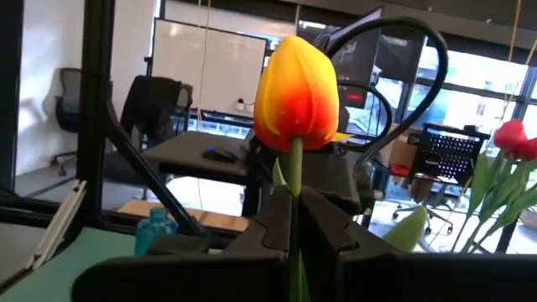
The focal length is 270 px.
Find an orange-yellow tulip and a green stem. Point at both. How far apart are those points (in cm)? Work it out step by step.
Orange-yellow tulip: at (297, 100), depth ≈ 9.7 cm
Green stem: at (295, 163), depth ≈ 10.1 cm
Offset across the image ≈ 2.3 cm
Depth offset = 10.1 - 9.7 = 0.4 cm
Distance = √(offset across the image² + depth offset²) = √(2.3² + 0.4²) = 2.3 cm
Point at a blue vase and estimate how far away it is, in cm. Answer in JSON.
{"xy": [157, 226], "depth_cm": 42.4}
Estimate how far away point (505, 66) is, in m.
3.379
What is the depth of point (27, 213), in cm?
52.4
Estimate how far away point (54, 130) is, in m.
2.715
